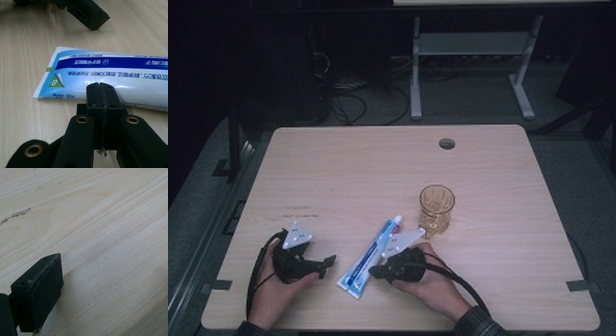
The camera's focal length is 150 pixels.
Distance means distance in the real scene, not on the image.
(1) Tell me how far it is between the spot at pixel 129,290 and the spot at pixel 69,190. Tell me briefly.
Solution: About 11 cm.
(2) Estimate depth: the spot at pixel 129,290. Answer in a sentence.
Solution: That's 10 cm.
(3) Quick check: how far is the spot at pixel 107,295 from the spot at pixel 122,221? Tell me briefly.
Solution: Roughly 6 cm in a straight line.
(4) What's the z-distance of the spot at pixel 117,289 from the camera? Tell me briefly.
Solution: Around 10 cm.
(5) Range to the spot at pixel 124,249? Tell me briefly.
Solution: Close to 11 cm.
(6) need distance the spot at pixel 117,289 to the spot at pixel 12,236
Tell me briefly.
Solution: Estimated: 9 cm.
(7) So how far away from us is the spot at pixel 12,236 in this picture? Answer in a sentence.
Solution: I'd estimate 13 cm.
